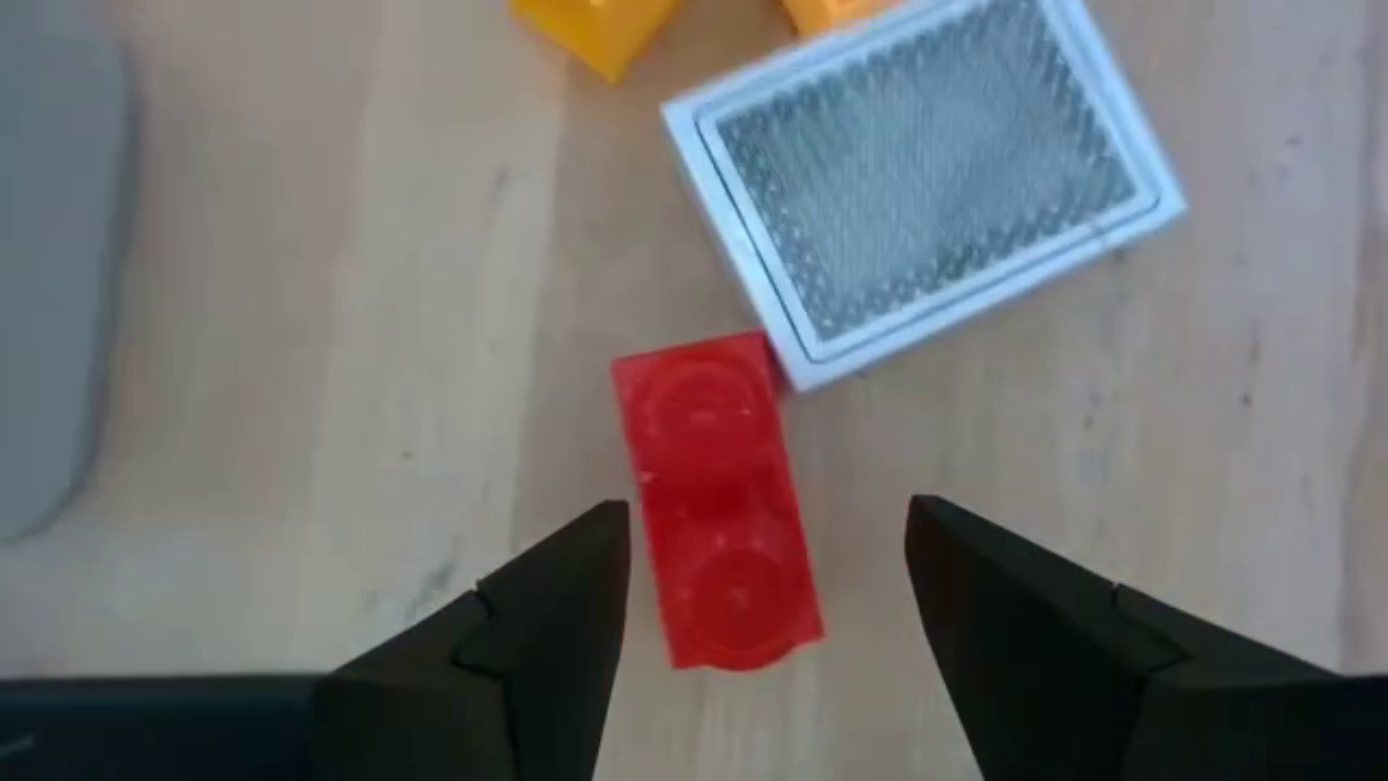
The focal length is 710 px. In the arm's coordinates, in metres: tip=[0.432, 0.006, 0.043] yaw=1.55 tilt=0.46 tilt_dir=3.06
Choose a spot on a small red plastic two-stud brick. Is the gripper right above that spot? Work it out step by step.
Small red plastic two-stud brick: pixel (716, 528)
Going straight down, the gripper lands at: (754, 514)
Offset right in the image ≈ -0.007 m
Offset up in the image ≈ -0.002 m
Image right, in the arm's axes = (cos(yaw), sin(yaw)) = (cos(1.55), sin(1.55)) = (0.021, 1.000)
Image up, in the arm's axes = (-sin(yaw), cos(yaw)) = (-1.000, 0.021)
Move = offset right × image right + offset up × image up = -0.007 × (0.021, 1.000) + (-0.002) × (-1.000, 0.021) = (0.002, -0.007) m
Goal = tip + move = (0.432, 0.006) + (0.002, -0.007) = (0.434, -0.001) m
Distance to move = √(0.002² + (-0.007)²) = 0.007 m
Lined up (within 0.02 m)? 0.007 < 0.02, so yes
